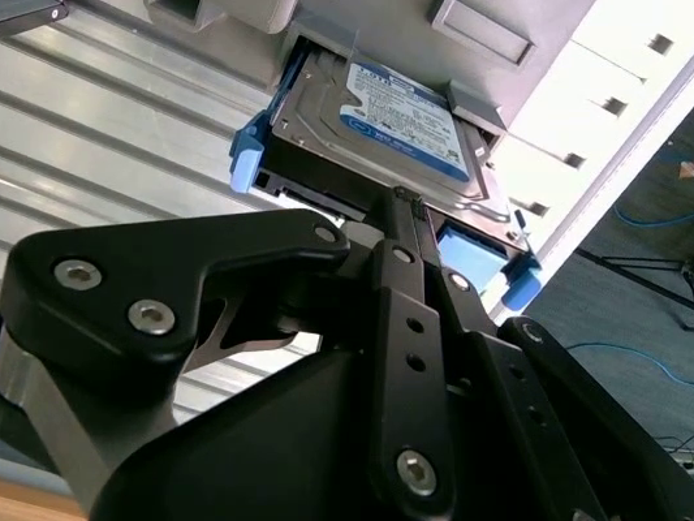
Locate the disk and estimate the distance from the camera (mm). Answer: (x=387, y=113), 223mm
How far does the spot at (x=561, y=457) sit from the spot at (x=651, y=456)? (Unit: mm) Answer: 26mm
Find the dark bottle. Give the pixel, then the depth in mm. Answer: no dark bottle in view
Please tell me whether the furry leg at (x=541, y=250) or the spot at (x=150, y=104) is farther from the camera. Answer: furry leg not found
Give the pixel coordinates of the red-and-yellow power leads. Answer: can't see any red-and-yellow power leads
